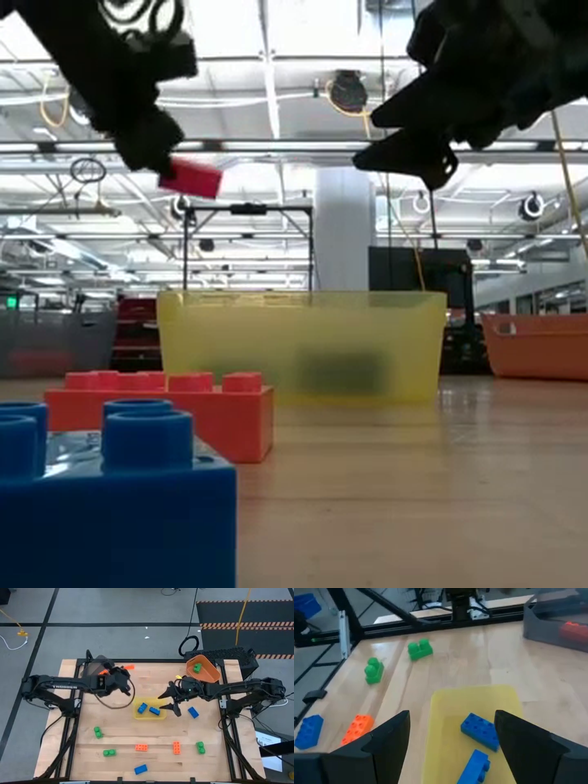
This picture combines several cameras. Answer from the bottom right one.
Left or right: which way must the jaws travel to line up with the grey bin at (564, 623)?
right
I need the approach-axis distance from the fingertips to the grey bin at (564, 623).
approximately 0.296 m
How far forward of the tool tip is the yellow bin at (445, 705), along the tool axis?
approximately 0.170 m
